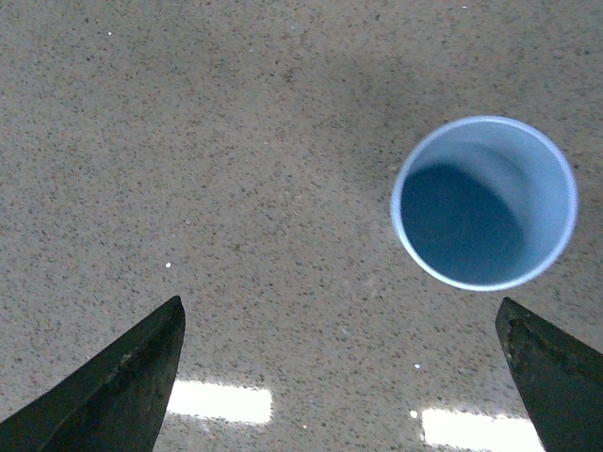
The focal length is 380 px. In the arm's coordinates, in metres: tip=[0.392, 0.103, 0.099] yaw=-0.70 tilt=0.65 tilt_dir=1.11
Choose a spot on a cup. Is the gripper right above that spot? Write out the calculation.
Cup: at (483, 202)
Where the gripper would land: (350, 285)
Error right in the image ≈ 0.089 m
Error up in the image ≈ 0.058 m
Image right, in the arm's axes = (cos(yaw), sin(yaw)) = (cos(-0.70), sin(-0.70)) = (0.765, -0.644)
Image up, in the arm's axes = (-sin(yaw), cos(yaw)) = (0.644, 0.765)
Move = error right * image right + error up * image up = 0.089 * (0.765, -0.644) + 0.058 * (0.644, 0.765) = (0.105, -0.013) m
New position = tip + move = (0.392, 0.103) + (0.105, -0.013) = (0.497, 0.090) m
Length of the move = sqrt(0.105^2 + (-0.013)^2) = 0.106 m
Lined up (within 0.02 m)? 0.106 >= 0.02, so no
